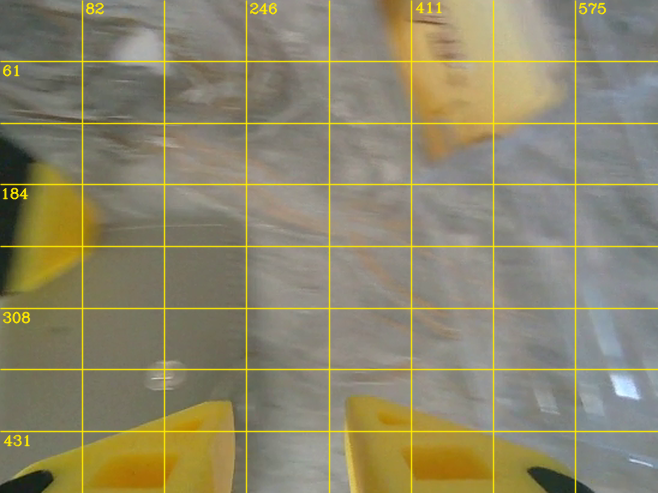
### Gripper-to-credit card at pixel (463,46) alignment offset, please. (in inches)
right: 2.1 in, then up: 2.6 in

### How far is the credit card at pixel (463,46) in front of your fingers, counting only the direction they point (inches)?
3.3 in

